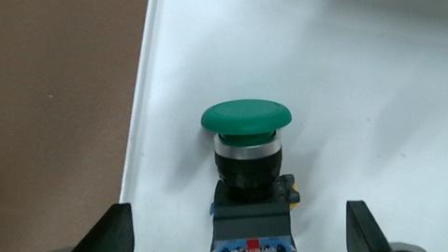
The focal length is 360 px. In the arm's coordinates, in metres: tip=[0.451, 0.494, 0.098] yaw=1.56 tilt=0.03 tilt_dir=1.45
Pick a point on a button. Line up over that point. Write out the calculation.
Button: pixel (247, 197)
Spot straight below the gripper: (240, 181)
Error right in the picture ≈ 0.004 m
Error up in the picture ≈ -0.009 m
Picture right, in the arm's axes = (cos(yaw), sin(yaw)) = (cos(1.56), sin(1.56)) = (0.011, 1.000)
Picture up, in the arm's axes = (-sin(yaw), cos(yaw)) = (-1.000, 0.011)
Move = error right * picture right + error up * picture up = 0.004 * (0.011, 1.000) + (-0.009) * (-1.000, 0.011) = (0.009, 0.004) m
New position = tip + move = (0.451, 0.494) + (0.009, 0.004) = (0.460, 0.498) m
Length of the move = sqrt(0.009^2 + 0.004^2) = 0.010 m
Already lined up (within 0.02 m)? 0.010 < 0.02, so yes
